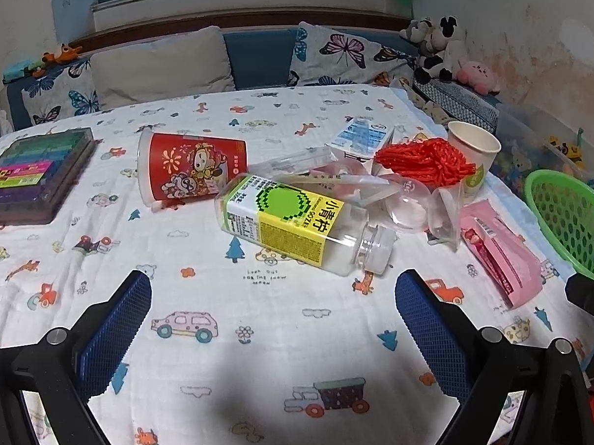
Q1. Would you say the bottle at (x=329, y=234) is wider than 200 mm?
A1. no

Q2. Which is farther from the spot the photo was taken from, the white cloth at (x=310, y=329) or the red cartoon-printed cup?
A2. the red cartoon-printed cup

Q3. What length does the bottle at (x=329, y=234) have?
A3. ~161 mm

